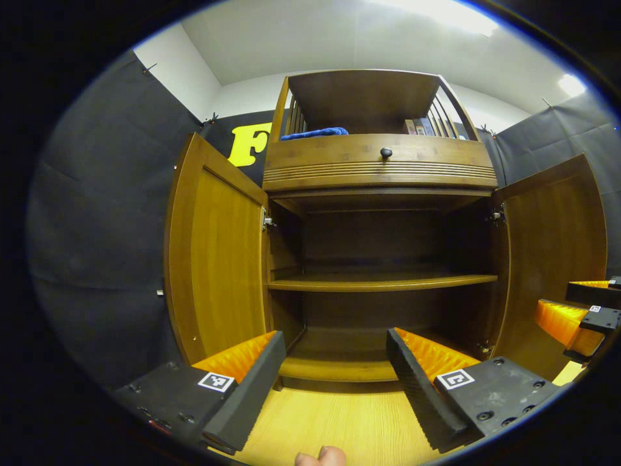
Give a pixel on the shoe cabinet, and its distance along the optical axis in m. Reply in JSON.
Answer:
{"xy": [379, 169], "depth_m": 0.418}

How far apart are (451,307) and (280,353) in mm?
713

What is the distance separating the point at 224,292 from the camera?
280 mm

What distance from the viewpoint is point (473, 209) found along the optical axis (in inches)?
17.62

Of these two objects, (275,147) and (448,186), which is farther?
(275,147)

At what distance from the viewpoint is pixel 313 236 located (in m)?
0.818

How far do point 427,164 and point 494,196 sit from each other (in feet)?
0.625

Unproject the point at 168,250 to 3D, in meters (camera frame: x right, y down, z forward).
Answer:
(-0.140, 0.019, 0.168)

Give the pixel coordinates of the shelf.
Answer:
(381, 281)

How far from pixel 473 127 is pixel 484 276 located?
0.456m

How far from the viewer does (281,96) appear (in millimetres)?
551

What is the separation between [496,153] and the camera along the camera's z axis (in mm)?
792

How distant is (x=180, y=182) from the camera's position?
0.591ft

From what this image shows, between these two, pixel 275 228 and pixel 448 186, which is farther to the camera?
pixel 275 228

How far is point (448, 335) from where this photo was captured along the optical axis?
522mm

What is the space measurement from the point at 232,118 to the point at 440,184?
1.272 m

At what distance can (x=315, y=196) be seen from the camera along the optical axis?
47.3cm

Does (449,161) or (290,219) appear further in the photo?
(290,219)

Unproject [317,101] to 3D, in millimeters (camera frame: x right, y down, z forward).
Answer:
(14, -630, 714)
